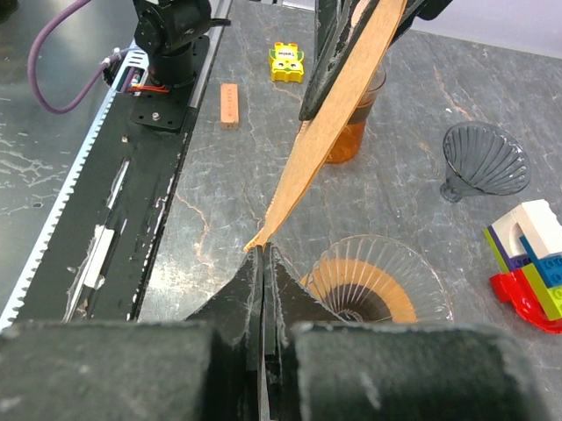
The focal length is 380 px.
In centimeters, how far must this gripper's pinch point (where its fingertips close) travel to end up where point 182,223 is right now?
33.0

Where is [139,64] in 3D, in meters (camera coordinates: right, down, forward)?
(-0.216, -0.223, 0.570)

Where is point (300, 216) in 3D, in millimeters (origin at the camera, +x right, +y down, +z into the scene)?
(25, 7, 485)

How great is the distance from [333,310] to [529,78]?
2.088ft

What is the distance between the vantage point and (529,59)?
705 millimetres

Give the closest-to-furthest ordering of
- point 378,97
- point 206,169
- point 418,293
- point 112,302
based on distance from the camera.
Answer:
point 418,293
point 112,302
point 206,169
point 378,97

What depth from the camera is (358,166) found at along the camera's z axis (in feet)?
1.757

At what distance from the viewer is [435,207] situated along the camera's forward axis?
522mm

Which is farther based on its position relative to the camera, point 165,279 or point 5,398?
point 165,279

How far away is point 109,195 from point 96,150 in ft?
0.234

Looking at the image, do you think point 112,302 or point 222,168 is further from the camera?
point 222,168

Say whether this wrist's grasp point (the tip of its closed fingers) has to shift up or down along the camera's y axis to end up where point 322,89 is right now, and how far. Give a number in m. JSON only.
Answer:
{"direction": "up", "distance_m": 0.065}

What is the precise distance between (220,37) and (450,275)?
1.650 ft

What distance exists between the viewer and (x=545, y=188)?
0.565 meters

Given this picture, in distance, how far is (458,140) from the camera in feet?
1.625

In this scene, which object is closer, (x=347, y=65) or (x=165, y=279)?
(x=347, y=65)

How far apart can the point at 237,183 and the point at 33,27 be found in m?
0.421

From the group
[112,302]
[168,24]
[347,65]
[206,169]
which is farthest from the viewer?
[206,169]

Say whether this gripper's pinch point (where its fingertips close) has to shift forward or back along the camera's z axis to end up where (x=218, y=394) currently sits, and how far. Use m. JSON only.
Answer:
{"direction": "back", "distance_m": 0.107}

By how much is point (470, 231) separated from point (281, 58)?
0.375 metres

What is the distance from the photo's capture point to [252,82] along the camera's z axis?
0.584 metres

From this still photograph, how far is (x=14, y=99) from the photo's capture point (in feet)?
1.660

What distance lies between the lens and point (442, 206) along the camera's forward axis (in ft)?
1.717

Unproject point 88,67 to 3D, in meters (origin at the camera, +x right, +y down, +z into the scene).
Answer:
(-0.287, -0.212, 0.553)

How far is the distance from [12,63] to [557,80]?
0.895 metres

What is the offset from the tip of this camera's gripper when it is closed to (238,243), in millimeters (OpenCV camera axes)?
(-45, 22, 307)

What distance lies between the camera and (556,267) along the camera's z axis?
0.432 metres
